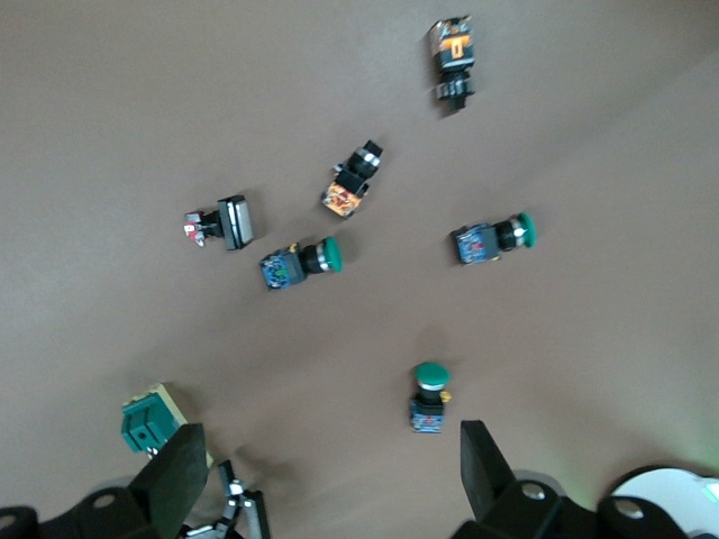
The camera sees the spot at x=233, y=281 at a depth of 0.467m.
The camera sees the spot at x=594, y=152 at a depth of 0.445m.
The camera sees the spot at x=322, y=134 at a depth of 0.428m.
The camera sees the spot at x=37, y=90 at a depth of 0.407m.
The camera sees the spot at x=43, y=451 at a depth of 0.515m.
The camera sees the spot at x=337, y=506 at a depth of 0.557m.
